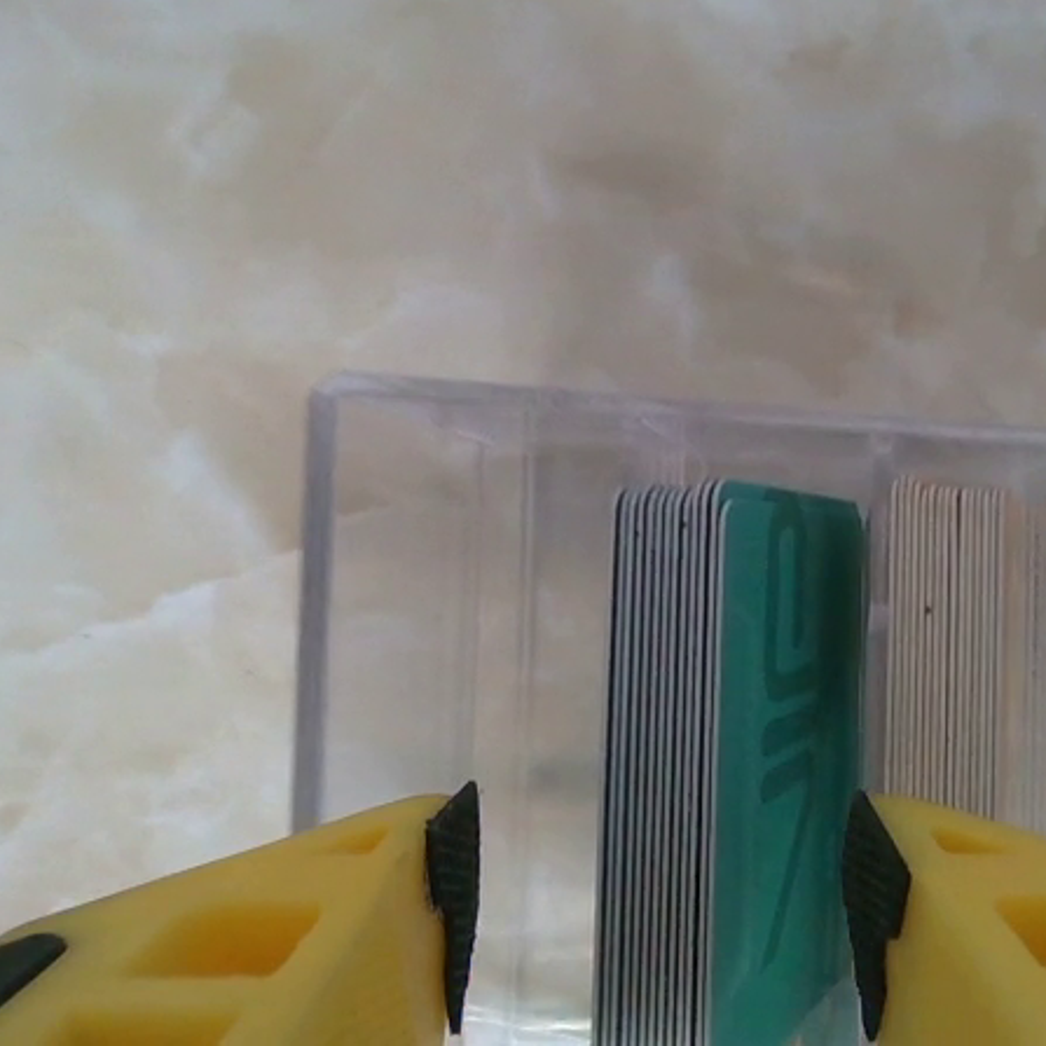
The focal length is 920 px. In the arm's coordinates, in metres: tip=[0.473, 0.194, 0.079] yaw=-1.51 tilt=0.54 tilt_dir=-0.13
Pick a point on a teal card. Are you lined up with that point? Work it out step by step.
Teal card: pixel (792, 717)
Where the gripper would land: (656, 828)
Offset right in the image ≈ 0.019 m
Offset up in the image ≈ 0.010 m
Image right, in the arm's axes = (cos(yaw), sin(yaw)) = (cos(-1.51), sin(-1.51)) = (0.061, -0.998)
Image up, in the arm's axes = (-sin(yaw), cos(yaw)) = (0.998, 0.061)
Move = offset right * image right + offset up * image up = 0.019 * (0.061, -0.998) + 0.010 * (0.998, 0.061) = (0.011, -0.018) m
Target = tip + move = (0.473, 0.194) + (0.011, -0.018) = (0.484, 0.176) m
Length of the move = sqrt(0.011^2 + (-0.018)^2) = 0.021 m
Lined up (within 0.02 m)? 0.021 >= 0.02, so no
